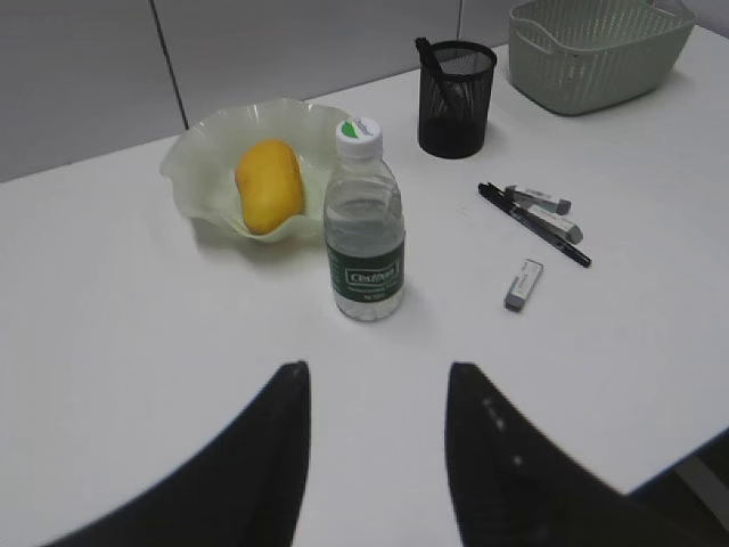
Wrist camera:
left or right for the mango -> Left
Could you estimate how far the bottle is from the fingertips of the gripper? (Unit: centimetres) A rough figure will do. -> 28 cm
Would you need to slide right to line up with the eraser at (522,285)? Write 1 for yes and 0 for no. -> 1
Is the eraser at (522,285) beyond where the jaws end up after a 20 cm advance along their pointing direction? Write 1 for yes and 0 for no. -> 1
Question for the scene: gripper goes 76 cm ahead in its facing direction — is the mango still beyond it? Write 1 for yes and 0 for no. -> 0
